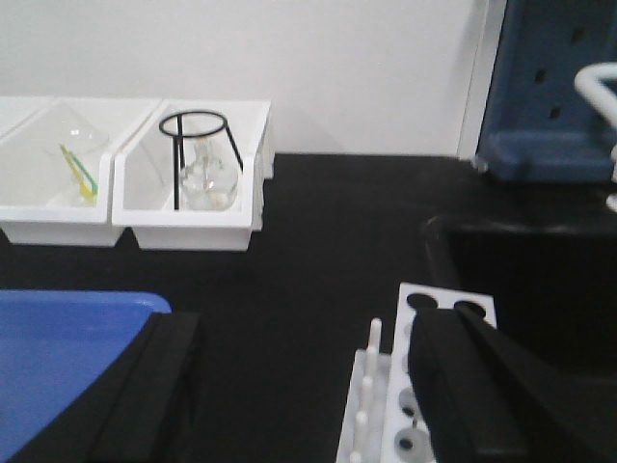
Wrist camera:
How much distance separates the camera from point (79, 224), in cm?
54.6 centimetres

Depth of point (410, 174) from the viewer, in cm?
71.3 centimetres

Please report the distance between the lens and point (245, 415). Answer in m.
0.387 metres

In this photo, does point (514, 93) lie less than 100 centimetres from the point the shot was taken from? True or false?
true

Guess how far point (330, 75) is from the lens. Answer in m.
0.708 metres

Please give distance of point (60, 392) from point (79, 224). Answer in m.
0.203 metres

